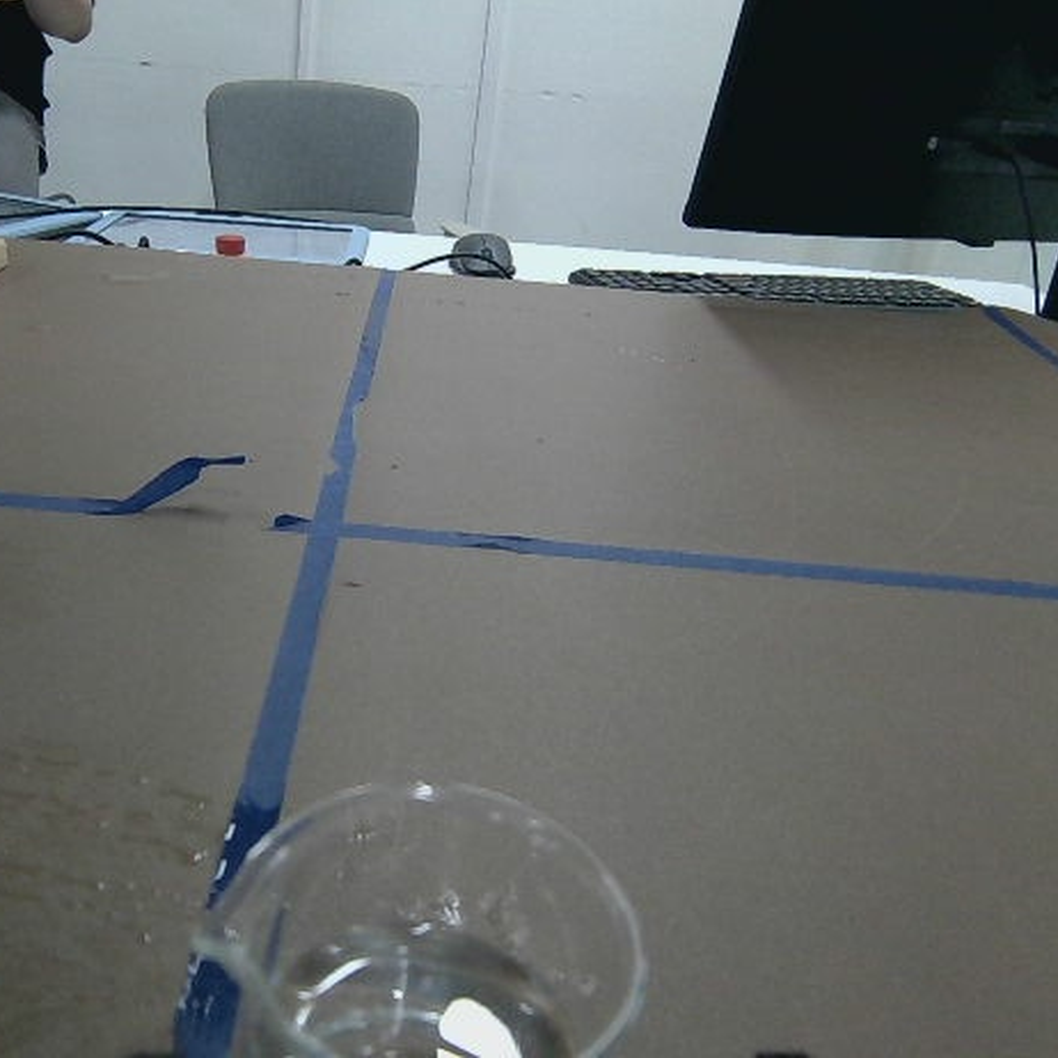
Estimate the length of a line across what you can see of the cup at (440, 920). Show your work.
Real size ≈ 8.5 cm
Edge pixels: (207, 920), (635, 920)
Size in pixels = 635 − 207 = 428 px
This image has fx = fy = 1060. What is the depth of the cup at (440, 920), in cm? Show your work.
Distance = focal length × real size ÷ size in pixels = 1060 × 8.5 ÷ 428 = 21.1 cm
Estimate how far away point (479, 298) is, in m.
0.67
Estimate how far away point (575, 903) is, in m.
0.22
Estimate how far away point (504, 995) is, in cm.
19.4
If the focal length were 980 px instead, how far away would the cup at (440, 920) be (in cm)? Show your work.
Distance = focal length × real size ÷ size in pixels = 980 × 8.5 ÷ 428 = 19.5 cm
